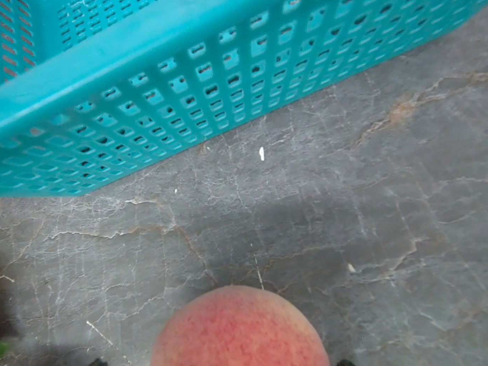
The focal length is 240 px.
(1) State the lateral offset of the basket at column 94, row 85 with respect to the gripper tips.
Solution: 3.2cm left
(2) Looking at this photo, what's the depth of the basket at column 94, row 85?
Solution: 5.8cm
